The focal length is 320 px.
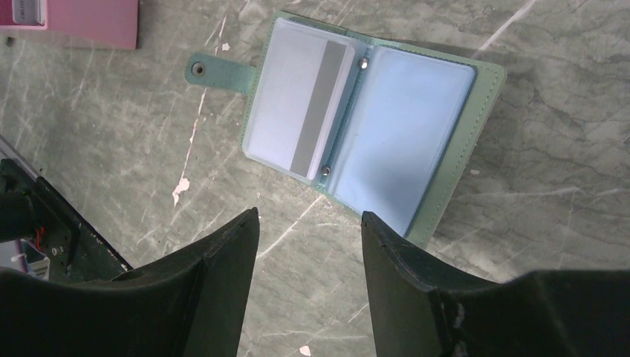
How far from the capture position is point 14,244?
0.476m

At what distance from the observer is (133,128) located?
1.053ft

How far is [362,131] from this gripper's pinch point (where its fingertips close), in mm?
69

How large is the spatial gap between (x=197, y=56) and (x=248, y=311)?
21.0 cm

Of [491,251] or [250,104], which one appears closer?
[491,251]

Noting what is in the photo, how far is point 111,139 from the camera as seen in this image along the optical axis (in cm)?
34.2

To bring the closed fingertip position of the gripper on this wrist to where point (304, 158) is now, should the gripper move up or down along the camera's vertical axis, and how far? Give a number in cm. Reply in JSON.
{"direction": "up", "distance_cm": 3.1}

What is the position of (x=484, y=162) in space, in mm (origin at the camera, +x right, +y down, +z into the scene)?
(89, -8, 175)

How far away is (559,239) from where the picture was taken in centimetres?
16.3

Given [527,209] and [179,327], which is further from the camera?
[527,209]

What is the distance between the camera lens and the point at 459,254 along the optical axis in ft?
0.612

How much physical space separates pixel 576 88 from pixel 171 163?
301 millimetres

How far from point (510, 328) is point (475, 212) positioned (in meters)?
0.157

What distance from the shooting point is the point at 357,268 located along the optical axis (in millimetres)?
219

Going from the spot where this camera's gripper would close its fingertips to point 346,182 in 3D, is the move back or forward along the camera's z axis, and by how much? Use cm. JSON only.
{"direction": "forward", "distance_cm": 5.0}

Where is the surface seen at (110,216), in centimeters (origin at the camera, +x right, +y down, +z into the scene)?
(-23.7, 4.5, 36.0)

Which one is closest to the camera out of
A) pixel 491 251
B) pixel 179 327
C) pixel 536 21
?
pixel 179 327

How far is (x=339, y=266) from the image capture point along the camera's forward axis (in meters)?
0.226

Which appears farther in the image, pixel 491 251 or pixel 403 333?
pixel 491 251

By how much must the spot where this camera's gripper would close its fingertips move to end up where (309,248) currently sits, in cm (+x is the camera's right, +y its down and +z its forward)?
(-0.3, 3.4, 8.7)

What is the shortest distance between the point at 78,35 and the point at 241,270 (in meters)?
0.269

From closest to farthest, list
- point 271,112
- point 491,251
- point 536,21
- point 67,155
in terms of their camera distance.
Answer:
1. point 536,21
2. point 491,251
3. point 271,112
4. point 67,155

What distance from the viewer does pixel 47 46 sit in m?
0.383

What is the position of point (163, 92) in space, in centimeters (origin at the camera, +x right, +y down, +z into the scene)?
(-14.3, -7.7, 29.3)

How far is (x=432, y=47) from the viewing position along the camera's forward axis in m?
0.181

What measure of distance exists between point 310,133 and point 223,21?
0.409 ft

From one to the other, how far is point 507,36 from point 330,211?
0.144m
